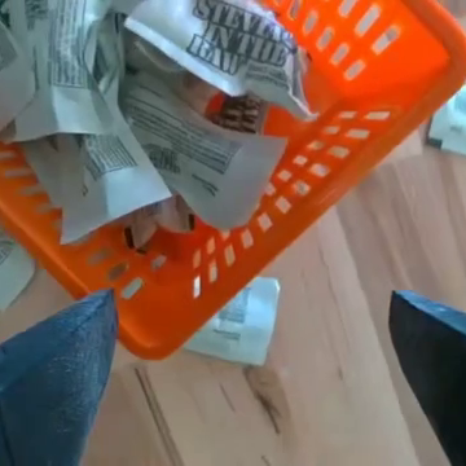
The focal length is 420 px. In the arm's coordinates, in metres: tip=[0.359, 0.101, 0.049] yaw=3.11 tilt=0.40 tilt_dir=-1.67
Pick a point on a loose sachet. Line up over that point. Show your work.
Loose sachet: at (238, 317)
Going straight down, the gripper lands at: (242, 288)
Offset right in the picture ≈ -0.001 m
Offset up in the picture ≈ -0.012 m
Picture right, in the arm's axes = (cos(yaw), sin(yaw)) = (cos(3.11), sin(3.11)) = (-1.000, 0.032)
Picture up, in the arm's axes = (-sin(yaw), cos(yaw)) = (-0.032, -1.000)
Move = offset right * picture right + offset up * picture up = -0.001 * (-1.000, 0.032) + (-0.012) * (-0.032, -1.000) = (0.001, 0.012) m
Goal = tip + move = (0.359, 0.101) + (0.001, 0.012) = (0.360, 0.113) m
Length of the move = sqrt(0.001^2 + 0.012^2) = 0.012 m
Lined up before moving (within 0.02 m)? 0.012 < 0.02, so yes
